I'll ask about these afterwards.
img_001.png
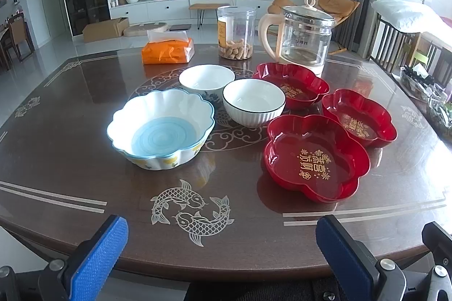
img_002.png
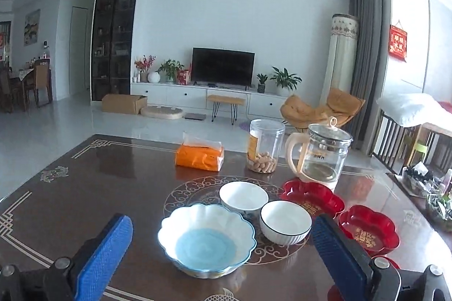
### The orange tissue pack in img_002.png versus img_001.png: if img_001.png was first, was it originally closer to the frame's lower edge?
no

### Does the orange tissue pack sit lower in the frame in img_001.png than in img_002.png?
no

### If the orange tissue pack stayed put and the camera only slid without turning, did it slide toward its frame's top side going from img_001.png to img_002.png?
yes

